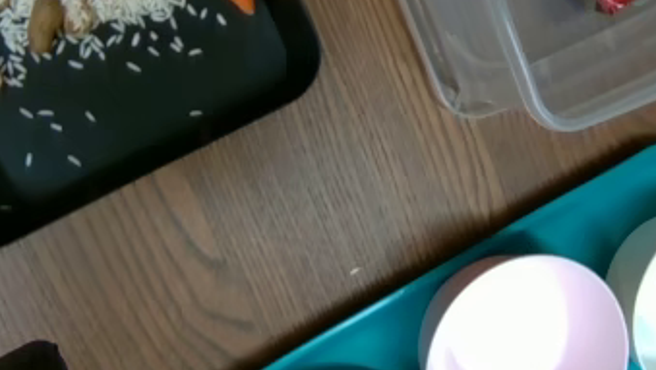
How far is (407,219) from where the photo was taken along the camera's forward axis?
35.8cm

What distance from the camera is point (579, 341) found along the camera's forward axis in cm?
36.2

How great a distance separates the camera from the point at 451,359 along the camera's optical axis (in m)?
0.365

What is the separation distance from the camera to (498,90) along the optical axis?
354 millimetres

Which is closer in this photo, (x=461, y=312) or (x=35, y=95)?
(x=35, y=95)

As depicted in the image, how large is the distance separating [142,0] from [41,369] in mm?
248

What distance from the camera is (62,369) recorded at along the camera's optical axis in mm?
101

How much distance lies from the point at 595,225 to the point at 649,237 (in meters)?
0.033

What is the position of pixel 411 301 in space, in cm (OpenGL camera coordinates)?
(4.8, -6.6, -36.1)

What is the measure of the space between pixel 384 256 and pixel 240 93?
121 millimetres

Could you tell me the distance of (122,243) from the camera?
1.077ft

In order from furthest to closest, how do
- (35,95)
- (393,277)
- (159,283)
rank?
(393,277)
(159,283)
(35,95)

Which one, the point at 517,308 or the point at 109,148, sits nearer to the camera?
the point at 109,148

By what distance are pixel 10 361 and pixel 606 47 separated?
0.363 meters

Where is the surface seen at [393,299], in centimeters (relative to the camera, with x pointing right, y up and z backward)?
(3.7, -6.3, -35.1)

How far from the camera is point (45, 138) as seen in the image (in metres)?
0.311

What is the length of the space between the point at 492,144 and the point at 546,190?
0.047 m

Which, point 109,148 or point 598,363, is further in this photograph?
point 598,363

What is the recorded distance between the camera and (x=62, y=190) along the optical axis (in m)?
0.318

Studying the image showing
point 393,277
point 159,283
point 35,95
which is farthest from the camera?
point 393,277

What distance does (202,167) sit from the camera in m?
0.331

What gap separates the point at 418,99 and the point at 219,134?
4.35 inches

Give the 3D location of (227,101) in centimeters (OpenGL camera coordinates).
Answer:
(-5.1, 4.3, -32.6)
